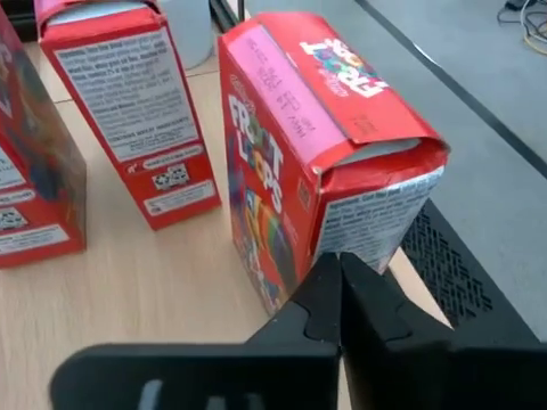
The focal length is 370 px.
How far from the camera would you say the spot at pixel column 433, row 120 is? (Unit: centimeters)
It's roughly 173.5 centimeters from the lens.

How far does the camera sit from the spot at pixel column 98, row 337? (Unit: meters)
Looks like 0.177 meters.

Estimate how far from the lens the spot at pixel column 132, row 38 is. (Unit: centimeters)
Roughly 12.9 centimeters.

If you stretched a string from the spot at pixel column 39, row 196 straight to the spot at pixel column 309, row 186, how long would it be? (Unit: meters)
Looks like 0.136 meters.

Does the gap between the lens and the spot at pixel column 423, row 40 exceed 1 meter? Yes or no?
yes

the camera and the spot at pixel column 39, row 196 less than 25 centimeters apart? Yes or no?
yes

